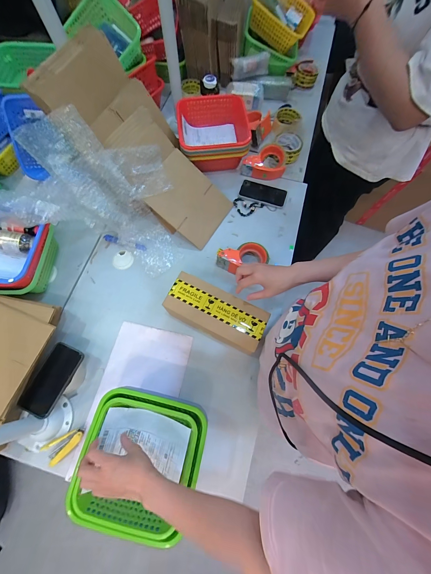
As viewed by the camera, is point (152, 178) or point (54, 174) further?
point (152, 178)

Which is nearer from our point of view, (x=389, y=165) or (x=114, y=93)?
(x=114, y=93)

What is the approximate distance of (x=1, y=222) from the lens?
0.623m

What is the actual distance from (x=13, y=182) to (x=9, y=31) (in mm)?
904

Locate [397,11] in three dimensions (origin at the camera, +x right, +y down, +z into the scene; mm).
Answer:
(415, -629, 535)

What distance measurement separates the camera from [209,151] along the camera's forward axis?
2.368 feet

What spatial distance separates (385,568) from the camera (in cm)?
15.4

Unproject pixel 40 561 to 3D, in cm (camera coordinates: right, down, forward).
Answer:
(-77.9, 122.7, 104.7)

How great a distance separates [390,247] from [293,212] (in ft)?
1.714

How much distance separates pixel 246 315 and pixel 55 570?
4.903 feet

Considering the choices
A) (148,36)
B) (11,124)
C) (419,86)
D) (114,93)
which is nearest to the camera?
(419,86)

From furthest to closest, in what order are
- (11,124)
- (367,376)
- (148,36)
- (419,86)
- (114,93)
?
(148,36) > (11,124) > (114,93) > (419,86) > (367,376)

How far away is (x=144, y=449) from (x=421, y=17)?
107.9cm

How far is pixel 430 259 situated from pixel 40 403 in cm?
75.7

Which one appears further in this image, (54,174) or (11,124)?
(11,124)

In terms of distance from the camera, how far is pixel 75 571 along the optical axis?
1041mm

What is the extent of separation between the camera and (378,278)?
0.265m

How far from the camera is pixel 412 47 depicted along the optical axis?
50.6 cm

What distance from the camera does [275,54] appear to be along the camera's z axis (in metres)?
0.918

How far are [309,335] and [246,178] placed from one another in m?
0.688

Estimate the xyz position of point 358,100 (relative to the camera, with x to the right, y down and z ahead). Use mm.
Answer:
(420, -551, 692)

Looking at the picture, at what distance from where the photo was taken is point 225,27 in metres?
0.776

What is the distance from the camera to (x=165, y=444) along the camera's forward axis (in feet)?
1.621
